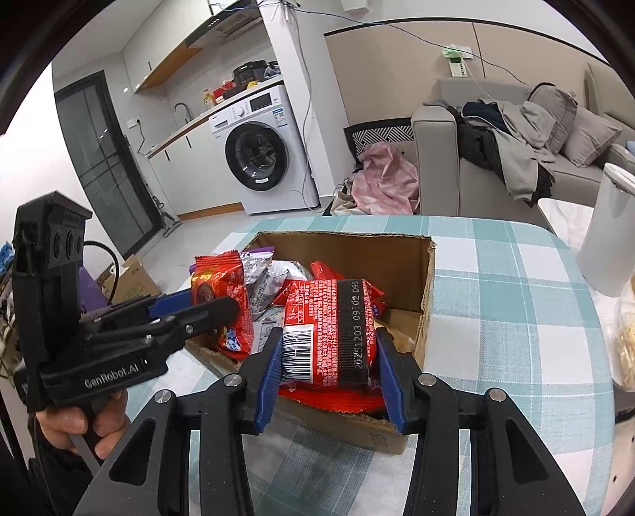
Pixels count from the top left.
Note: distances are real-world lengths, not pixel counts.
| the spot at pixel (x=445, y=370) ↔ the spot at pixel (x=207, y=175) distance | 2.14 m. |
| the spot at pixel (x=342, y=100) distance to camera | 1.45 m. |
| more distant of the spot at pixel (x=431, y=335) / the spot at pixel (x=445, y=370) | The spot at pixel (x=431, y=335). |
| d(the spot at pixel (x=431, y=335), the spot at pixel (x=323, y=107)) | 1.46 m. |
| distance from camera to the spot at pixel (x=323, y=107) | 1.21 m. |
